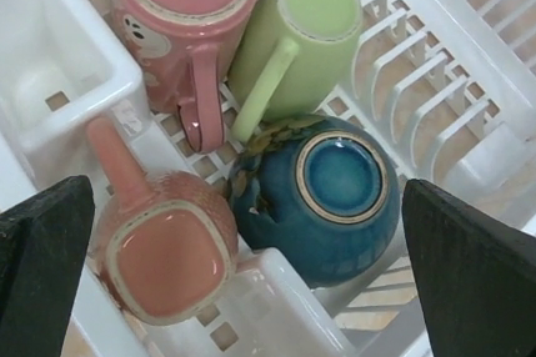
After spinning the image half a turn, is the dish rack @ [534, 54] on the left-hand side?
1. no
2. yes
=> 2. yes
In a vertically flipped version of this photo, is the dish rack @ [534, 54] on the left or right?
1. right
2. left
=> 1. right
